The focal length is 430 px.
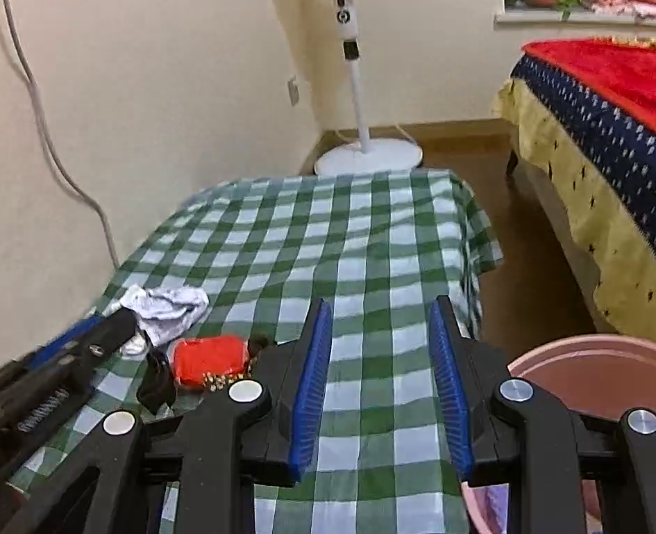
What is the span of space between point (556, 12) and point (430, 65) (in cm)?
56.1

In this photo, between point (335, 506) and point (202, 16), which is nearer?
point (335, 506)

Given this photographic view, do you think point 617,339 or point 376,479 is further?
point 617,339

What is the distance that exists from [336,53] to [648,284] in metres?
1.447

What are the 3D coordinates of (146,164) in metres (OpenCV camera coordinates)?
(-0.308, -0.161, 0.658)

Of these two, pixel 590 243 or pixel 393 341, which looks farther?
pixel 590 243

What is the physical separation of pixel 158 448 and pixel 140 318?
0.418 meters

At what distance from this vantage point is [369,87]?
1.545 metres

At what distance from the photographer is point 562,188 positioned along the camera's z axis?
2.296ft

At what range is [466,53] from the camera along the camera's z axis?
1.407m

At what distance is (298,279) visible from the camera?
491 millimetres

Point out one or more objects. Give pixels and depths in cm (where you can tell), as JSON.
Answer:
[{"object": "pink bin", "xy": [643, 378], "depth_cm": 32.0}, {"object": "table", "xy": [372, 253], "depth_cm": 50.3}, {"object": "red wrapper", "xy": [209, 361], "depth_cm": 38.4}, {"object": "cable", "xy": [23, 59]}]

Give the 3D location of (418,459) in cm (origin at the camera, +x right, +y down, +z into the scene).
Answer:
(6.0, 14.1, 28.1)

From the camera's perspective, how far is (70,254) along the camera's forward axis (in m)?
0.498

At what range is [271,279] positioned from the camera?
0.506 metres

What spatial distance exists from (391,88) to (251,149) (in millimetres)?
751

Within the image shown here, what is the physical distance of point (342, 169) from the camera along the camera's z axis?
1.426 metres

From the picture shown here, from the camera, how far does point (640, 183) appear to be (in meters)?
0.393
